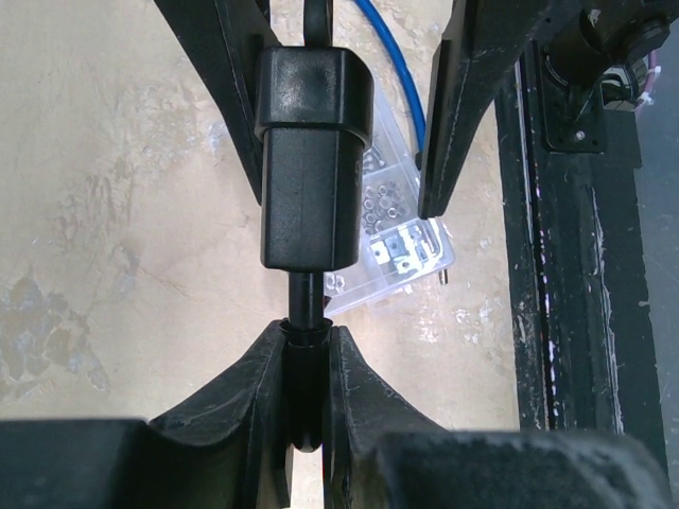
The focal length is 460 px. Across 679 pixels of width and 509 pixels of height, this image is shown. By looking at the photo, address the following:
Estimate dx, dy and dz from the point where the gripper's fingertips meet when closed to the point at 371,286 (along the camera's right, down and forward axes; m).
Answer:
(0.036, 0.002, 0.243)

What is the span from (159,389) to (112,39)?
327 millimetres

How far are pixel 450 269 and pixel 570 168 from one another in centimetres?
17.5

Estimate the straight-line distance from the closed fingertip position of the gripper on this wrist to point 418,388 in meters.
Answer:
0.297

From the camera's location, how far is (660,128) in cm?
50.6

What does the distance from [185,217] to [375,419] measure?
371 millimetres

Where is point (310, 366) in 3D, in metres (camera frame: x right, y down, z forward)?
(-0.007, 0.027, 0.111)

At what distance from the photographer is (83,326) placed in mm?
379

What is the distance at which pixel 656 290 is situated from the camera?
46.8 cm

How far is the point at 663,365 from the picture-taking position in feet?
1.487

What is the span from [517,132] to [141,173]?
0.378m

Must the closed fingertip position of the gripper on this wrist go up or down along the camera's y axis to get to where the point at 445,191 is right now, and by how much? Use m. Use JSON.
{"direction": "up", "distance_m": 0.044}

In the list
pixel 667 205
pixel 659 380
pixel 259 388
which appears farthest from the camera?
pixel 667 205

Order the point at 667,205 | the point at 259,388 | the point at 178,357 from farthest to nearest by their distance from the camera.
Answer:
the point at 667,205 > the point at 178,357 > the point at 259,388

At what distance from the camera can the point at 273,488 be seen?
3.66 inches

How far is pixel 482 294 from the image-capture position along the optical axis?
0.444 m

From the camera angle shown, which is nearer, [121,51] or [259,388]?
[259,388]

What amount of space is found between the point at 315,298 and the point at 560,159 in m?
0.454

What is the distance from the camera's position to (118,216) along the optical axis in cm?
40.0

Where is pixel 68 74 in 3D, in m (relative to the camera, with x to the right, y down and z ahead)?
(-0.250, -0.166, 0.416)

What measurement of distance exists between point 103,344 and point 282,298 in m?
0.154

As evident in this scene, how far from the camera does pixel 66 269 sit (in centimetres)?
38.5

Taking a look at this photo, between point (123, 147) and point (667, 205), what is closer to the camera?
point (123, 147)

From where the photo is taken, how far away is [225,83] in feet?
0.370

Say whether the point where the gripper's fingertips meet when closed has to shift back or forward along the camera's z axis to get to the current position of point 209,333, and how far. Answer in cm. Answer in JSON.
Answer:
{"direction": "forward", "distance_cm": 24.6}

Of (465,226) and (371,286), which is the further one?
(465,226)

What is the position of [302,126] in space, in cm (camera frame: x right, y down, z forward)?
(-0.8, -2.7, 9.7)
